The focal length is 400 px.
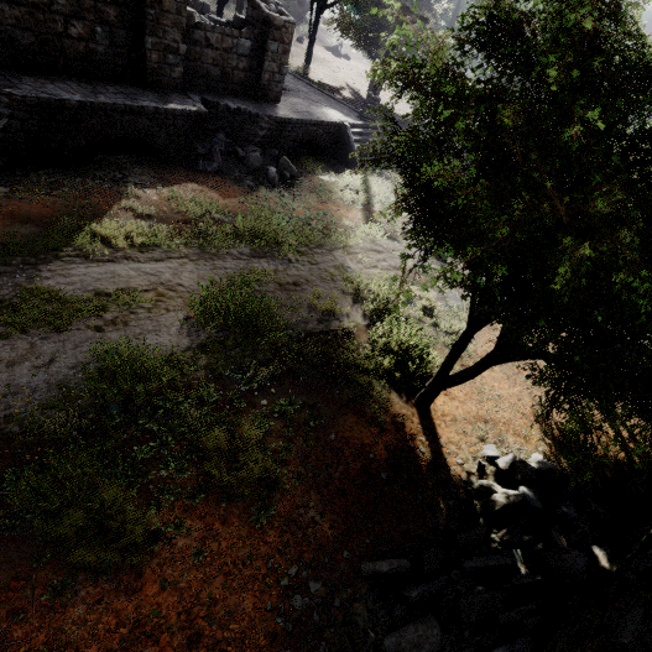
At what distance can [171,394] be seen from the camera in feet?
21.0

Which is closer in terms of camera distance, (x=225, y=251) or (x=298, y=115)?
(x=225, y=251)

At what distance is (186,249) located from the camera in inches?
378

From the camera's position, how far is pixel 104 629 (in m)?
4.05

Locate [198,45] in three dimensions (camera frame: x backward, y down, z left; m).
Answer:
(-13.84, -9.17, 4.10)

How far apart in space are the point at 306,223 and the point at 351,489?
924cm

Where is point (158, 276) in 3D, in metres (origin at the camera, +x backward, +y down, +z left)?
(-8.58, -0.99, 3.43)

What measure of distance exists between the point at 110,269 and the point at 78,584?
577cm

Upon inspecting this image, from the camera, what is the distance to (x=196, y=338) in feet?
24.5

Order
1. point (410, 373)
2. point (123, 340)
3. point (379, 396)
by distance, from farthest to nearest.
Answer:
point (410, 373), point (379, 396), point (123, 340)

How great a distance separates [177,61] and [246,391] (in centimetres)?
1181

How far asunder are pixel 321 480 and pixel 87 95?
1147 centimetres

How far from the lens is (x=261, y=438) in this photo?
638 centimetres

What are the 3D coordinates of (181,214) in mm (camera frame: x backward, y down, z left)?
(-11037, -2924, 3800)

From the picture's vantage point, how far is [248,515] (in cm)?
537

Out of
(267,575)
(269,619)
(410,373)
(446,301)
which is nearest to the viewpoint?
(269,619)

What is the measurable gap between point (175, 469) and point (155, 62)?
12712 millimetres

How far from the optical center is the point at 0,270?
729 cm

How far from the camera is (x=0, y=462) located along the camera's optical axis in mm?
4998

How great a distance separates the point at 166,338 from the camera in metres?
7.22

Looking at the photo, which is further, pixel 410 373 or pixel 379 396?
pixel 410 373

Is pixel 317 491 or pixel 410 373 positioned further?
pixel 410 373

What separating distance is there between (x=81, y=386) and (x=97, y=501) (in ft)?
5.98
